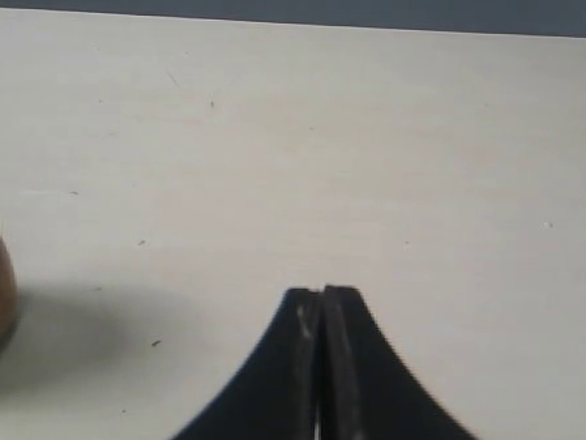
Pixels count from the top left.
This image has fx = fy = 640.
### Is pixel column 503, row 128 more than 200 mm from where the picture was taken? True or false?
True

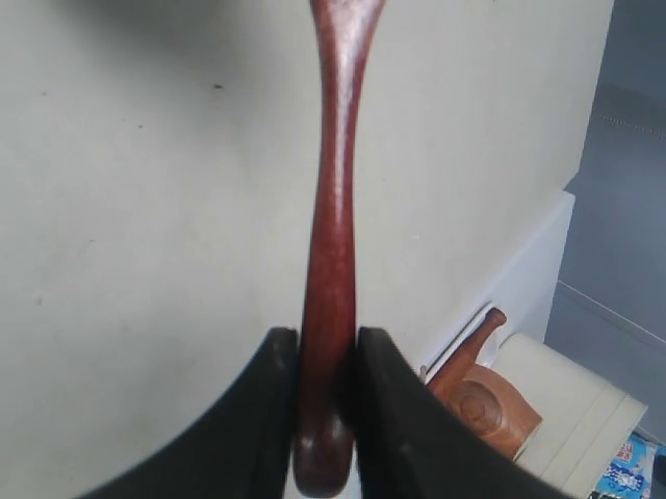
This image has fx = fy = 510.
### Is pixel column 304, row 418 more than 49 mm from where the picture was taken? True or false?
True

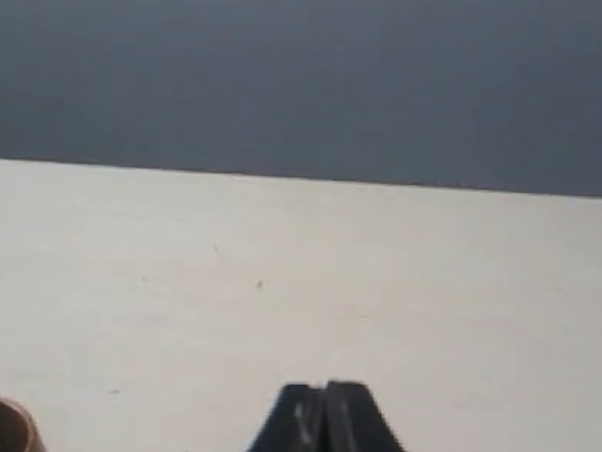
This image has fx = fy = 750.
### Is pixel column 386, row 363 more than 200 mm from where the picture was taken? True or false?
True

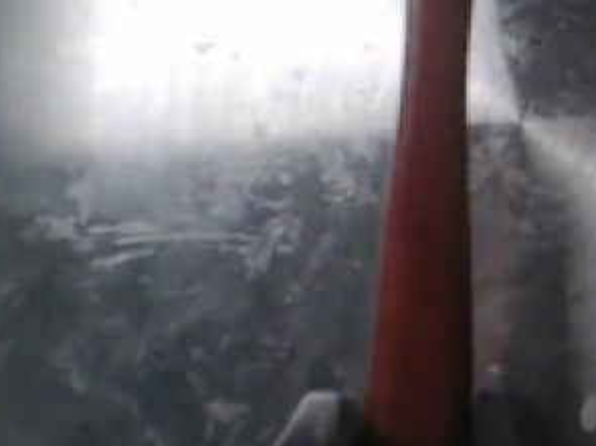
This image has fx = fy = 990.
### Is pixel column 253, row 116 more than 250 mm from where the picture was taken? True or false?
False

